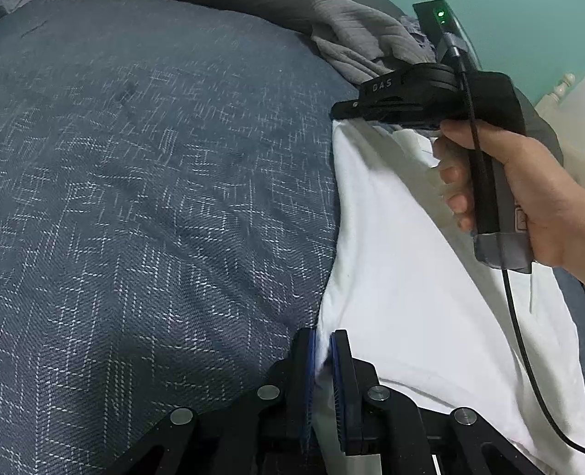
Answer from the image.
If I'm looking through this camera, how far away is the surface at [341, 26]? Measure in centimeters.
37.0 cm.

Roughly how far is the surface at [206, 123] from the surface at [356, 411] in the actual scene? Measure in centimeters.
18.8 cm.

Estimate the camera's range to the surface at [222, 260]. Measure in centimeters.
12.2 cm.

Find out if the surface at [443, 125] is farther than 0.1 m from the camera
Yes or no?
Yes.

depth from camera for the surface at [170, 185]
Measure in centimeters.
13.5 cm.

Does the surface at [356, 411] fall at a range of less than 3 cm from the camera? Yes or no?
No.

